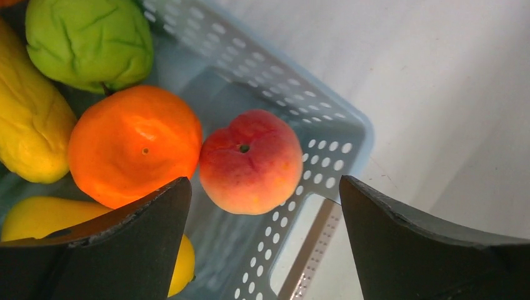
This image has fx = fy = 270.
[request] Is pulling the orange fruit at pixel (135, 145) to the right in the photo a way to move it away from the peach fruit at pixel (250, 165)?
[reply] No
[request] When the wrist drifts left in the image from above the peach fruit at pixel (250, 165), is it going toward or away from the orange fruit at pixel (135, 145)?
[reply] Toward
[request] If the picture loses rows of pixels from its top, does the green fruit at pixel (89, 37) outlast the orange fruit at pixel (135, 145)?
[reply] No
